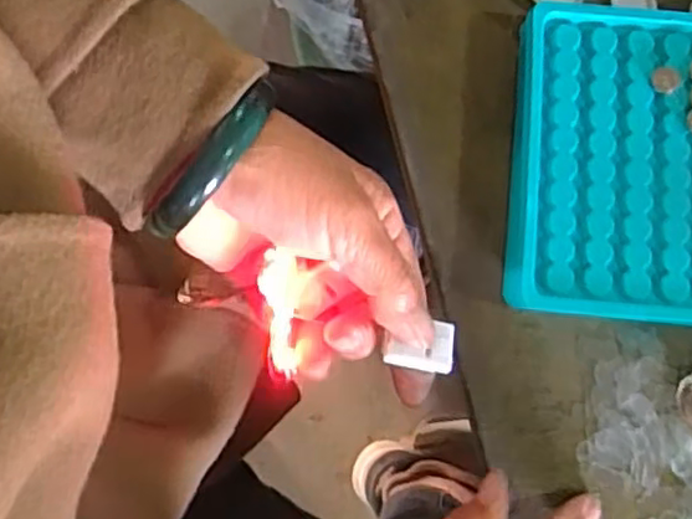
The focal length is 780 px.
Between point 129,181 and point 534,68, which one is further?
point 534,68

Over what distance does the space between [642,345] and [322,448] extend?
731mm

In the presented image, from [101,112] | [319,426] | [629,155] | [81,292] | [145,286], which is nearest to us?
[81,292]

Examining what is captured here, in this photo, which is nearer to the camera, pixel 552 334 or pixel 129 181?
pixel 129 181

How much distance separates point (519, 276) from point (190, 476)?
0.179 m

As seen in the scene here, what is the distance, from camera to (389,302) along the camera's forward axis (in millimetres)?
285

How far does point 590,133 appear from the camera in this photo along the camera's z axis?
0.317m

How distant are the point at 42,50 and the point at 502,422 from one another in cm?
22.6

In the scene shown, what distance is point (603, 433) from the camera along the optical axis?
0.324 m

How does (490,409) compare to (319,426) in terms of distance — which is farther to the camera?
(319,426)

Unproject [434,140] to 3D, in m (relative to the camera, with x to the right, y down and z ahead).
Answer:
(0.039, -0.053, 0.344)

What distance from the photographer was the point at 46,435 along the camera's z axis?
7.68 inches

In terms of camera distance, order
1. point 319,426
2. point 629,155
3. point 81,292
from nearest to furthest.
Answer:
point 81,292 < point 629,155 < point 319,426

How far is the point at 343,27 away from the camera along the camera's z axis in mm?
905

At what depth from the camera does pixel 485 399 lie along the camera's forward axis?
1.076 ft

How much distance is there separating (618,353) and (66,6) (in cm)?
25.1

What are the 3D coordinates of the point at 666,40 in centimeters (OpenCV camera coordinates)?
(13.5, -9.2, 32.2)

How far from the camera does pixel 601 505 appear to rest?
0.320 metres

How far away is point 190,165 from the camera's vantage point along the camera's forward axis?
0.269 metres

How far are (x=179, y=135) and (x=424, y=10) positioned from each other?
14.4cm

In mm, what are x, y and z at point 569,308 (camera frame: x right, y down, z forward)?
(92, 20, 319)

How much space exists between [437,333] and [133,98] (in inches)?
5.60

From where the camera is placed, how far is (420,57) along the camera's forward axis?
34.9 centimetres
